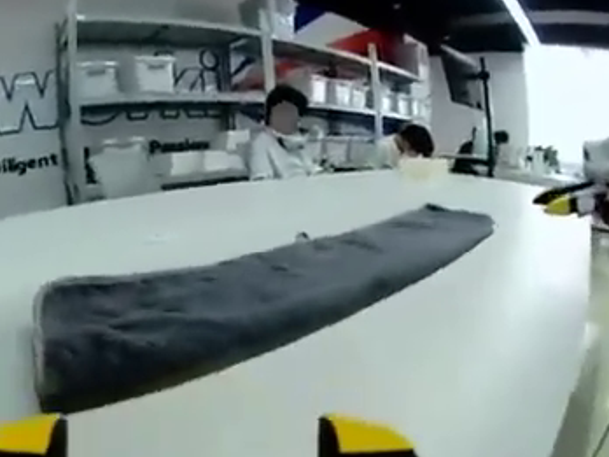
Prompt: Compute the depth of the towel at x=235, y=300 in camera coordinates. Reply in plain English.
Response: Approximately 0.32 metres.

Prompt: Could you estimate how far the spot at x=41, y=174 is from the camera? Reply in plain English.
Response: I'd estimate 2.22 metres.

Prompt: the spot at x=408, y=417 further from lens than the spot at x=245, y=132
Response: no

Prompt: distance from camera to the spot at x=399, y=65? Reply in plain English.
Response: Depth: 5.45 metres.

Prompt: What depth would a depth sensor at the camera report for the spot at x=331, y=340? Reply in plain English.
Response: I'd say 0.29 metres.

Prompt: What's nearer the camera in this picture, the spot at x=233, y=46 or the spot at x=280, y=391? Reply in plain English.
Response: That's the spot at x=280, y=391.

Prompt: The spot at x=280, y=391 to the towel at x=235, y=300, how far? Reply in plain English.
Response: It's about 0.11 metres.

